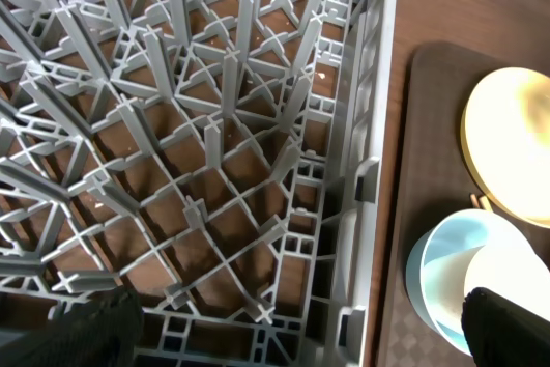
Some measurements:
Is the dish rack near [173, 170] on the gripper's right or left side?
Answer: left
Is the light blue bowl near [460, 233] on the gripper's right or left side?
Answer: right
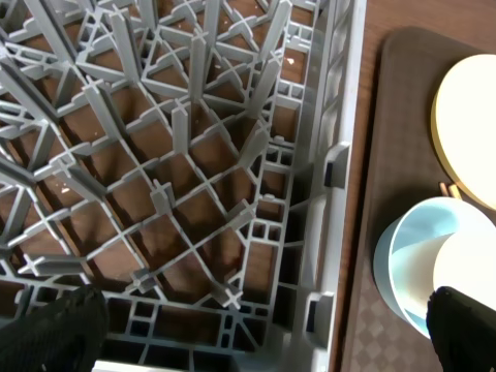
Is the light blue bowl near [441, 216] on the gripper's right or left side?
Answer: right
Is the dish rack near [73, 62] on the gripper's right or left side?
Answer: left
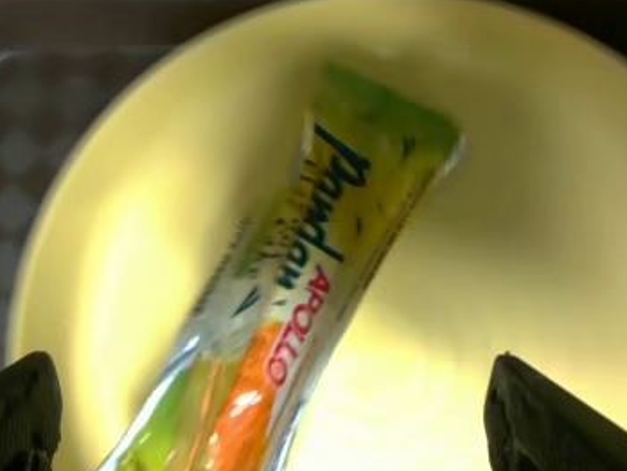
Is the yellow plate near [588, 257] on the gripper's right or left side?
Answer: right
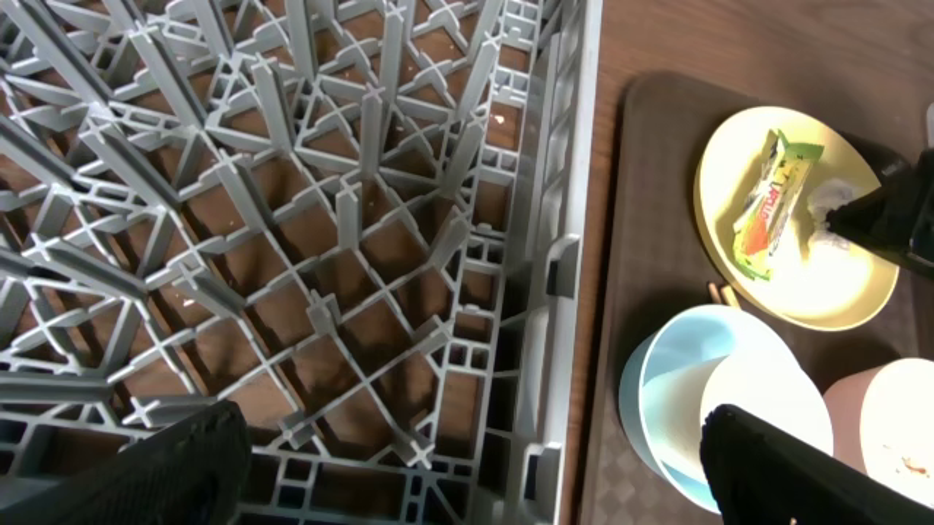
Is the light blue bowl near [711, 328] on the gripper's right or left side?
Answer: right
